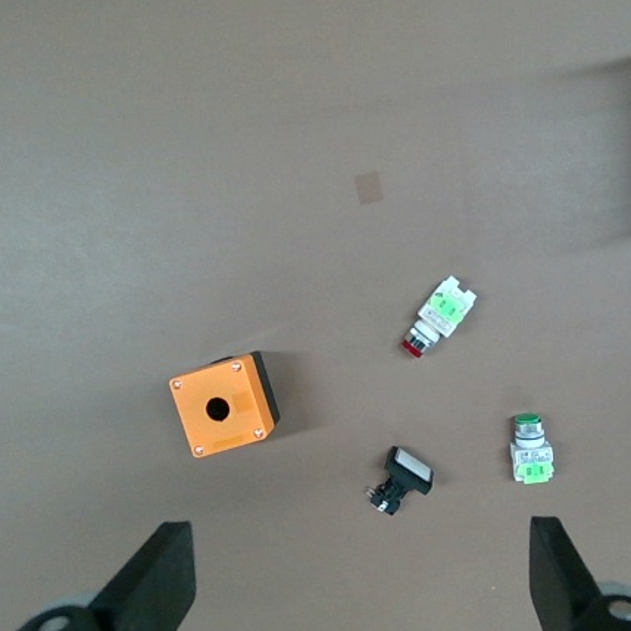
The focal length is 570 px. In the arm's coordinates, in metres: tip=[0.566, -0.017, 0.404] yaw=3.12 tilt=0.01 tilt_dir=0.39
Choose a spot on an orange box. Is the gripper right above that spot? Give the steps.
Orange box: pixel (225, 399)
Going straight down, the gripper lands at: (396, 340)
Error right in the picture ≈ -0.155 m
Error up in the picture ≈ -0.042 m
Picture right, in the arm's axes = (cos(yaw), sin(yaw)) = (cos(3.12), sin(3.12)) = (-1.000, 0.022)
Picture up, in the arm's axes = (-sin(yaw), cos(yaw)) = (-0.022, -1.000)
Move = error right × picture right + error up × picture up = -0.155 × (-1.000, 0.022) + (-0.042) × (-0.022, -1.000) = (0.156, 0.039) m
New position = tip + move = (0.566, -0.017) + (0.156, 0.039) = (0.722, 0.022) m
Distance to move = √(0.156² + 0.039²) = 0.161 m
Lined up (within 0.02 m)? 0.161 ≥ 0.02, so no
